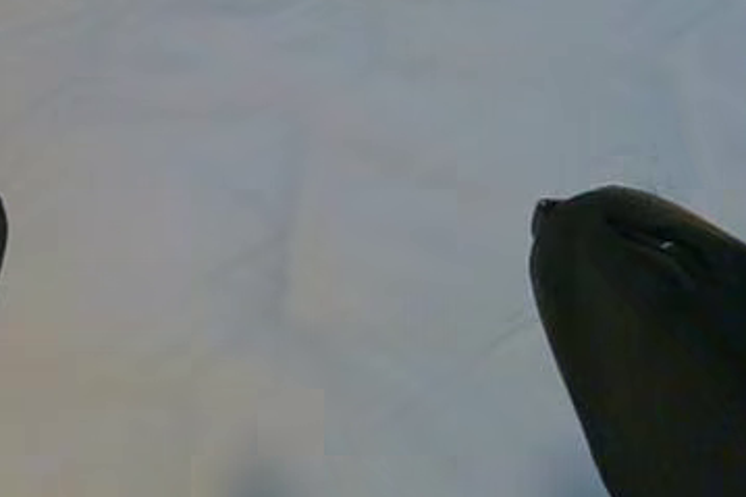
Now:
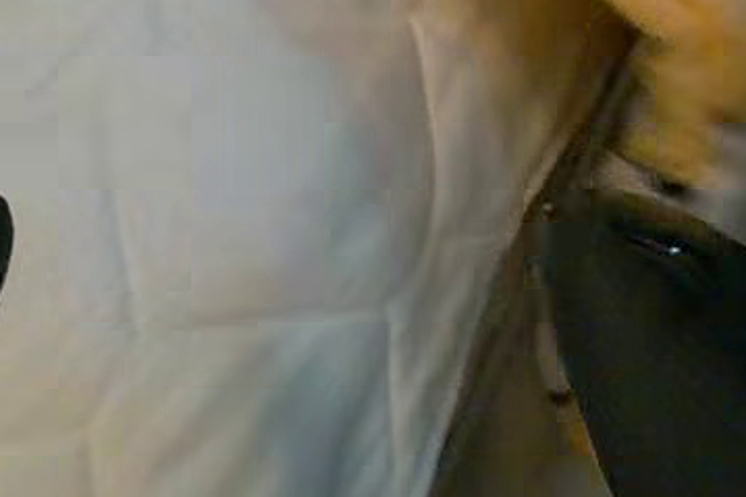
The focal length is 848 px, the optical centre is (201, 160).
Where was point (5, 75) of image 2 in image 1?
[489, 271]
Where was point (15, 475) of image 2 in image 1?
out of view
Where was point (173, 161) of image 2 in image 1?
hidden
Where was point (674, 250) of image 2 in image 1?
on the gripper
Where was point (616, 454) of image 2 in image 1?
on the gripper
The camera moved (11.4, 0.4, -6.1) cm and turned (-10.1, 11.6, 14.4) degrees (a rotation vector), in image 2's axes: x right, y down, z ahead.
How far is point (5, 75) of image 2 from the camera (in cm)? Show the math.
Match in image 1: (489, 271)
Lens distortion: small
Without the rotation = (489, 271) rotated by (10.1, -11.6, -14.4) degrees = (308, 70)
Shift in x = 308 − 5 = 303 px
Pixels from centre = 308 − 201 = 107 px
Depth = (focal length × move right − pixels from centre × move ahead) ÷ shift = (848 × 11.4 − 107 × (-6.1)) ÷ 303 = (9667.2 − (-652.7)) ÷ 303 = 10319.9 ÷ 303 = 34.1 cm
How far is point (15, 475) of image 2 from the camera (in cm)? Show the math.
Match in image 1: out of view, so can't triangulate
Estimated depth ≈ 28.0 cm
